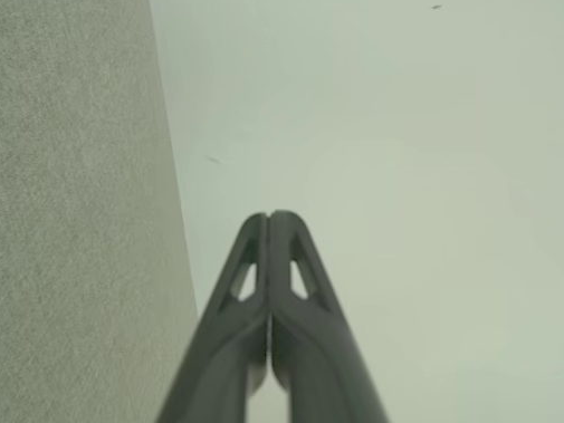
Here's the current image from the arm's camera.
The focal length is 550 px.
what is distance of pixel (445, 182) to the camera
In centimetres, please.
Roughly 43.1 centimetres from the viewpoint.
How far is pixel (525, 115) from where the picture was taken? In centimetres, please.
Roughly 39.9 centimetres from the viewpoint.
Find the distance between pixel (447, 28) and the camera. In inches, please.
About 15.4 inches from the camera.
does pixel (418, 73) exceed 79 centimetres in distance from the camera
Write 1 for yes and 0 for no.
0
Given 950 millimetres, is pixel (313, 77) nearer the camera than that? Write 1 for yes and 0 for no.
1
